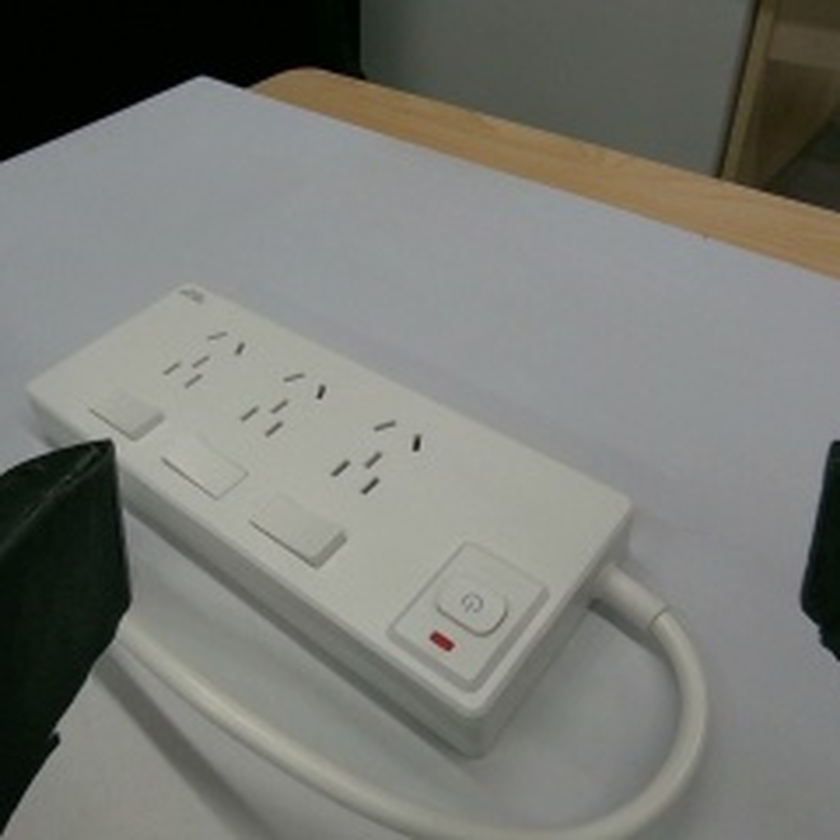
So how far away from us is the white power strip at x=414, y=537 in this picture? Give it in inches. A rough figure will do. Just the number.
9
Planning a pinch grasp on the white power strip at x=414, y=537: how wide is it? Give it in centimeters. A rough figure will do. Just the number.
9
